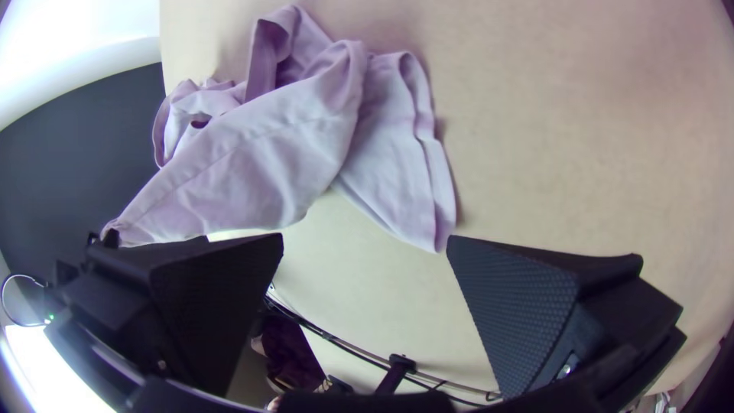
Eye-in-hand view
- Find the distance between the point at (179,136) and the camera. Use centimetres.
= 25.3
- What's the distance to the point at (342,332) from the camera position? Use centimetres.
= 40.9
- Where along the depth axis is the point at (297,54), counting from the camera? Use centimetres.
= 21.9
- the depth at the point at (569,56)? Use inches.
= 4.6
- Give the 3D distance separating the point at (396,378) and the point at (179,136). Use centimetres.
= 45.8
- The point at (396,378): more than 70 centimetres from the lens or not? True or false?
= False.
